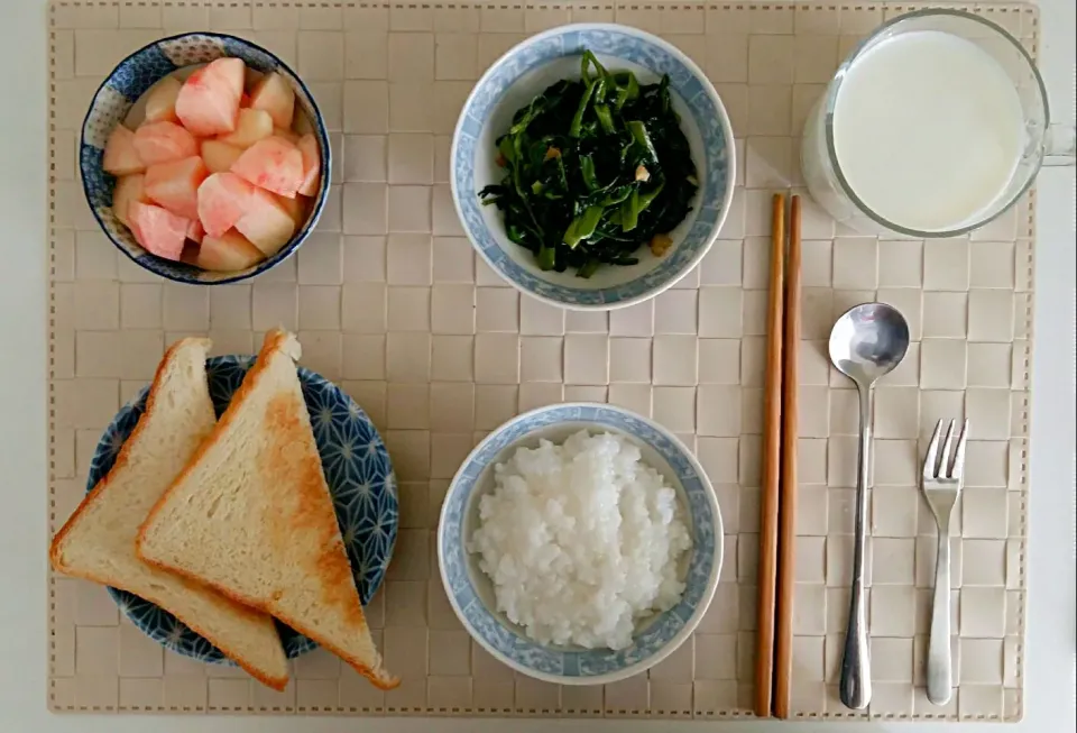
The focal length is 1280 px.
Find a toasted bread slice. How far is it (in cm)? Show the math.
Location: (265, 515)
Opposite edges: (231, 404), (383, 687)
Span in the image = √((383 - 231)² + (687 - 404)²) = 321 px
Physical span ≈ 13.8 cm
Depth = focal length × physical span / span in the image = 1280 × 13.8 / 321 = 55.0 cm
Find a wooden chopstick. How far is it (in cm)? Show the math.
Location: (769, 476)
Opposite edges: (764, 714), (778, 193)
Span in the image = √((778 - 764)² + (714 - 193)²) = 521 px
Physical span ≈ 23.3 cm
Depth = focal length × physical span / span in the image = 1280 × 23.3 / 521 = 57.2 cm
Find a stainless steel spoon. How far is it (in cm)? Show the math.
Location: (864, 364)
Opposite edges: (854, 707), (871, 303)
Span in the image = √((871 - 854)² + (707 - 303)²) = 404 px
Physical span ≈ 18.3 cm
Depth = focal length × physical span / span in the image = 1280 × 18.3 / 404 = 58.0 cm
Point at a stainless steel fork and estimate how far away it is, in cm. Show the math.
Location: (942, 505)
Opposite edges: (938, 703), (951, 420)
Span in the image = √((951 - 938)² + (703 - 420)²) = 283 px
Physical span ≈ 12.8 cm
Depth = focal length × physical span / span in the image = 1280 × 12.8 / 283 = 57.9 cm
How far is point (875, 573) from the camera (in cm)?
58.5
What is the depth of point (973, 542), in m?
0.586
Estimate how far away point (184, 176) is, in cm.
54.1
